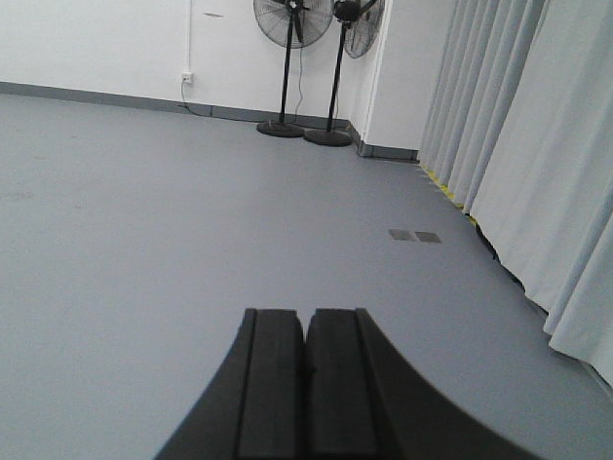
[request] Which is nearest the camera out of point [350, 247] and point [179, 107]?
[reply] point [350, 247]
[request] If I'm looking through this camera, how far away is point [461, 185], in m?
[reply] 2.66 metres
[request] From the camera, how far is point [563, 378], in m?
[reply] 1.54 metres
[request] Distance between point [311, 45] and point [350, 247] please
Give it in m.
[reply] 2.25 metres
